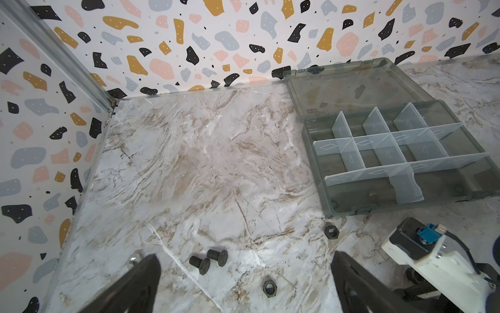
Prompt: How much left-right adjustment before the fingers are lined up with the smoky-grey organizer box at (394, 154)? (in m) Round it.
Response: Approximately 0.28m to the right.

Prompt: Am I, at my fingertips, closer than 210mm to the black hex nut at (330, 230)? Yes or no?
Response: no

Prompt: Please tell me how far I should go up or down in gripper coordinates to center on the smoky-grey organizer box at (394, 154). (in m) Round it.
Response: Shift 0.04m down.

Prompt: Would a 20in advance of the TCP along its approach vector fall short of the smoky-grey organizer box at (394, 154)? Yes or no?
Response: no

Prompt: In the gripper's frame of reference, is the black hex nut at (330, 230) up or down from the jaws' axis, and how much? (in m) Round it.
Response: It's 0.16m down in the gripper's frame.

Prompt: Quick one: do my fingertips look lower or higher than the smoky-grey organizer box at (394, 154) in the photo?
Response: In the photo, the fingertips appear lower than the smoky-grey organizer box at (394, 154).

